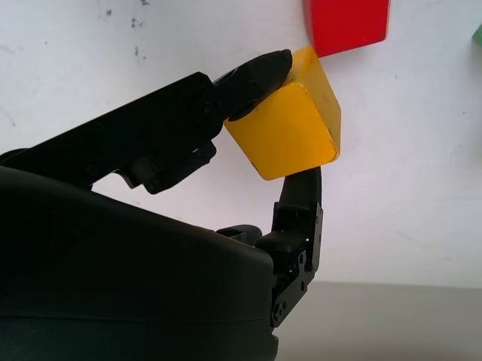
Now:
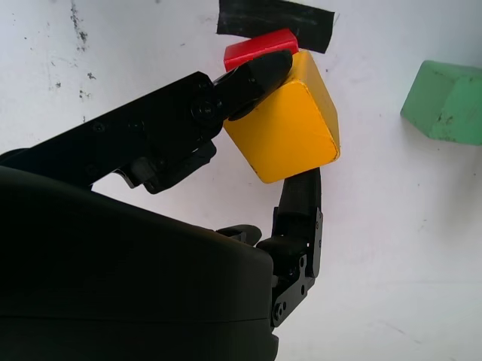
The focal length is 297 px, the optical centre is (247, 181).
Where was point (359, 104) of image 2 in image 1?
[426, 33]
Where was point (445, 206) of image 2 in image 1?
out of view
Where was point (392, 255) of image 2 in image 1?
[419, 179]
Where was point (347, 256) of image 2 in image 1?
[378, 180]
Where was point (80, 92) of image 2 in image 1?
[133, 20]
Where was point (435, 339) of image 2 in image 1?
[438, 247]
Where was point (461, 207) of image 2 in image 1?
out of view
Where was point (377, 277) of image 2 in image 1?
[401, 198]
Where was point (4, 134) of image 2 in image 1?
[53, 67]
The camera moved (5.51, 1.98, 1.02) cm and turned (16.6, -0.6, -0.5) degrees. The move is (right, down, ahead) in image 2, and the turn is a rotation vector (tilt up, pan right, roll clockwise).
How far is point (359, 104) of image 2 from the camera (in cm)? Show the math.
Match in image 1: (426, 33)
Lens distortion: small
Without the rotation = (426, 33) rotated by (-16.6, 0.6, 0.5) degrees = (414, 130)
Shift in x = 414 - 359 = 55 px
Pixels from centre = 414 - 247 = 167 px
Depth = (focal length · move right - pixels from centre · move ahead) / shift = (297 · 5.51 - 167 · 1.02) / 55 = (1636.47 - 170.34) / 55 = 1466.13 / 55 = 26.7 cm
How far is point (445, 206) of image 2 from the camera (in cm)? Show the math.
Match in image 1: out of view, so can't triangulate
Estimated depth ≈ 32.5 cm
